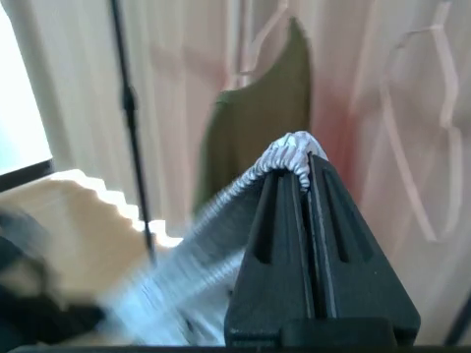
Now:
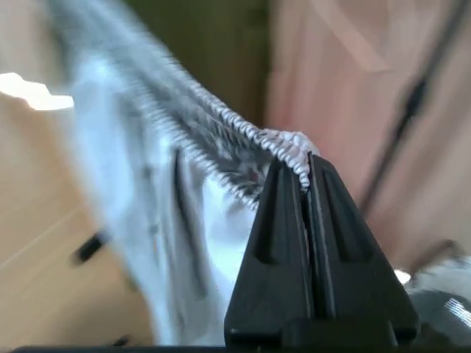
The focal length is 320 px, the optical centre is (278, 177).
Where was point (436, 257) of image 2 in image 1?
out of view
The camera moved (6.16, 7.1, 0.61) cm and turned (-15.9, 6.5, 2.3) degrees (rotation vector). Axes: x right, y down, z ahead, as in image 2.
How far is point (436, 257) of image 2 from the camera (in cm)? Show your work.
Same point in image 1: out of view, so can't triangulate
Depth ≈ 84.4 cm
